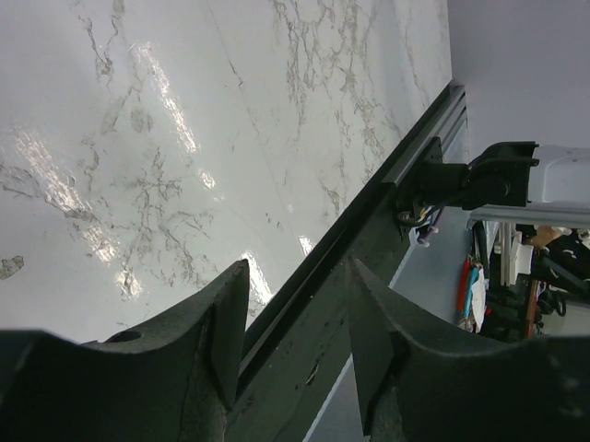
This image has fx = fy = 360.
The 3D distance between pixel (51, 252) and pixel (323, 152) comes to 23 centimeters.
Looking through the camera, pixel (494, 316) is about 348 centimeters away.
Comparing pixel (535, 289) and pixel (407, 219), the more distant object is pixel (535, 289).
